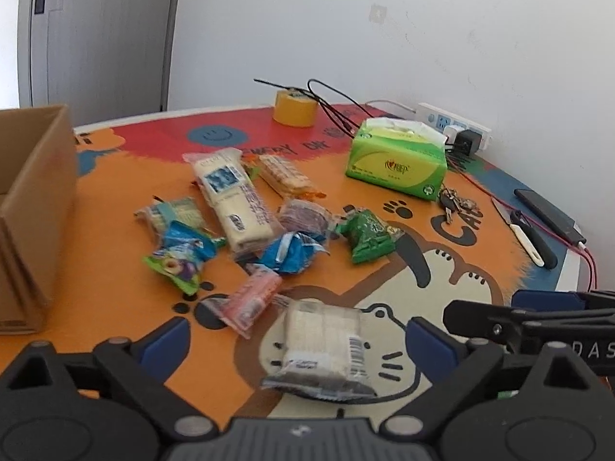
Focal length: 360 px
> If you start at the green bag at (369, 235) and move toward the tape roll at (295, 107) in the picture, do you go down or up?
up
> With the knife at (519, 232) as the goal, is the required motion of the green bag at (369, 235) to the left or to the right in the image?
right
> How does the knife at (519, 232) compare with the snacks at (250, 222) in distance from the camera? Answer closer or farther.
farther
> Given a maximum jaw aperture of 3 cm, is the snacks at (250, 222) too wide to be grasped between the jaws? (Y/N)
Y.
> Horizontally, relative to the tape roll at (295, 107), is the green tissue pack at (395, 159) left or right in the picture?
right
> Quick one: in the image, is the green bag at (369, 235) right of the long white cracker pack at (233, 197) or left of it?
right
